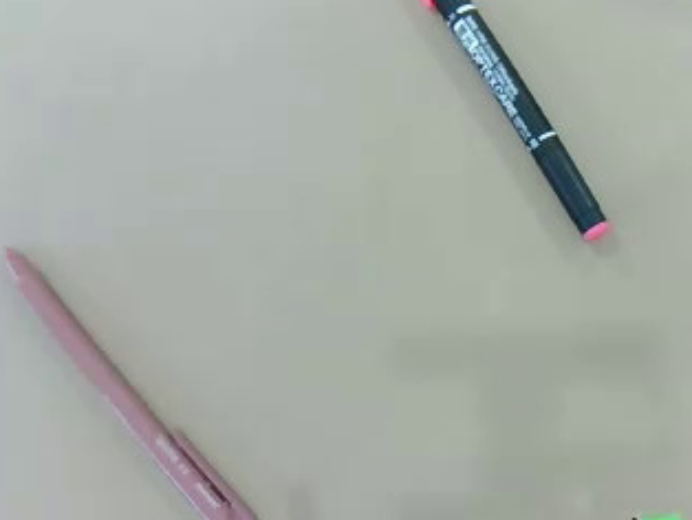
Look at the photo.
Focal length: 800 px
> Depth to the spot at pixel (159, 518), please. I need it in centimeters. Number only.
26.1
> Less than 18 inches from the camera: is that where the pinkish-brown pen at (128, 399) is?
yes
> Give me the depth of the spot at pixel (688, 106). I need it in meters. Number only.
0.247
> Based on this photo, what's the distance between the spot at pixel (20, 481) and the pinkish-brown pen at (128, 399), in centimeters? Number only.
5.9
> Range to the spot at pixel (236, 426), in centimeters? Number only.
26.1
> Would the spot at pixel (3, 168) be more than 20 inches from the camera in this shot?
no
